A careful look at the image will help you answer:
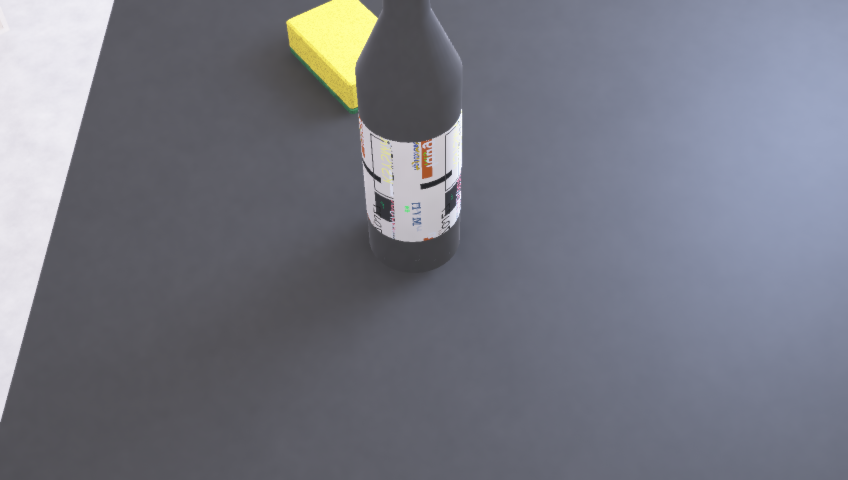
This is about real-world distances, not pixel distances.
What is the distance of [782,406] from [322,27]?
535 mm

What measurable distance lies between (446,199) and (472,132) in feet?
0.56

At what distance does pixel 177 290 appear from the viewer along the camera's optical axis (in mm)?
863

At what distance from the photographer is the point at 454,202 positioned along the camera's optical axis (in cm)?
83.2

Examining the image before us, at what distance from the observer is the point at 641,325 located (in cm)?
83.4

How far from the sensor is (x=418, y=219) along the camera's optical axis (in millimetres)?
820

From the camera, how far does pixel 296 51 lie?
1034 mm

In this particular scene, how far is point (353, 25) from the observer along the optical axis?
1.01 m

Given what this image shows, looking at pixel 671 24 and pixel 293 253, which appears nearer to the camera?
pixel 293 253

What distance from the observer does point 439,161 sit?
30.68 inches

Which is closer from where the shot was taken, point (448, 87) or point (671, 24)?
point (448, 87)

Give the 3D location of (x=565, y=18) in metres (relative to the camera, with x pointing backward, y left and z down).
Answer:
(-1.076, -0.143, -0.223)

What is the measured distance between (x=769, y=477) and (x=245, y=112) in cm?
55.6

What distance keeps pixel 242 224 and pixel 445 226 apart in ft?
0.60

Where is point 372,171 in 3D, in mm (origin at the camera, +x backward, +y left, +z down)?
(-798, 38, -51)

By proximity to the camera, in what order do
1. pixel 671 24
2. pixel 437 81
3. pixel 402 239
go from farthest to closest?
pixel 671 24
pixel 402 239
pixel 437 81

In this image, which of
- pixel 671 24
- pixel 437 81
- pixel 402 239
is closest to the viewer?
pixel 437 81

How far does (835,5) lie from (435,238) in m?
0.53

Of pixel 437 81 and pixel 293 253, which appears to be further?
pixel 293 253

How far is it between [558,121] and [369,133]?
10.66 inches

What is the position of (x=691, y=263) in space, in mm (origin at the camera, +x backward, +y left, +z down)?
(-873, -219, 19)

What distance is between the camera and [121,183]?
94.0 cm

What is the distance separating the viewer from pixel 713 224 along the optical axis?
899 millimetres
